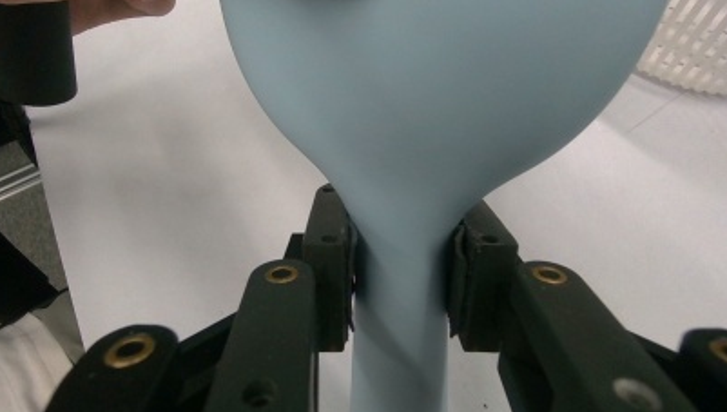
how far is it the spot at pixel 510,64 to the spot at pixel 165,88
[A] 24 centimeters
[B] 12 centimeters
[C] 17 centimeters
[A] 24 centimeters
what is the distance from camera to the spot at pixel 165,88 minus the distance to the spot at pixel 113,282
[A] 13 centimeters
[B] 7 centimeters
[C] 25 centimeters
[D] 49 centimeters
[B] 7 centimeters
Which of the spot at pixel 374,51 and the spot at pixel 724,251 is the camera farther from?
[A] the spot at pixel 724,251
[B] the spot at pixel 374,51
[A] the spot at pixel 724,251
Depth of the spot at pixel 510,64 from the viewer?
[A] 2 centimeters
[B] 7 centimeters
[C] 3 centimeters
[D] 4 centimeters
[B] 7 centimeters
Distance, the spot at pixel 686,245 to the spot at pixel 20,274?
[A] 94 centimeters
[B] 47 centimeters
[B] 47 centimeters
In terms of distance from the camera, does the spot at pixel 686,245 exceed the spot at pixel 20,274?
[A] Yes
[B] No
[B] No
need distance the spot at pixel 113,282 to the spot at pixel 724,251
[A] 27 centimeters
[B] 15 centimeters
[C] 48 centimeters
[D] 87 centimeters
[A] 27 centimeters
